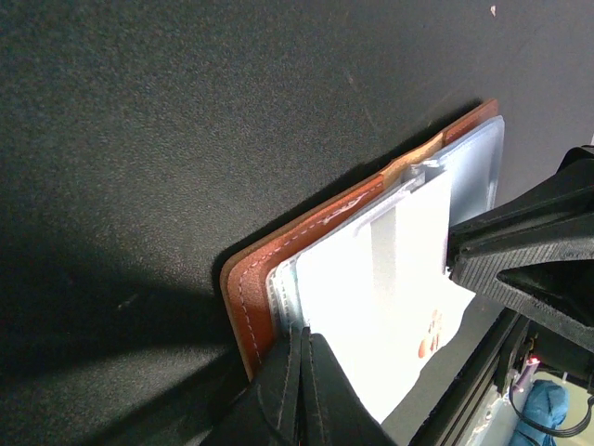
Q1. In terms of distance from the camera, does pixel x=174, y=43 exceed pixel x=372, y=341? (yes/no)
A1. no

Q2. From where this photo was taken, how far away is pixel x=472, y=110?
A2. 161 millimetres, roughly.

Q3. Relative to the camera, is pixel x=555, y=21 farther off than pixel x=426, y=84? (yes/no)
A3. yes

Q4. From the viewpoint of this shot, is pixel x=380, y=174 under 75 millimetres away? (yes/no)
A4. no

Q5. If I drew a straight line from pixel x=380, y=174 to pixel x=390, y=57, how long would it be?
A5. They're about 34 millimetres apart.

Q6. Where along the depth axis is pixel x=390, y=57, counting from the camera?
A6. Pixel x=390, y=57 sits about 106 millimetres away.

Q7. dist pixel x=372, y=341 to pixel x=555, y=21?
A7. Somewhere around 241 millimetres.

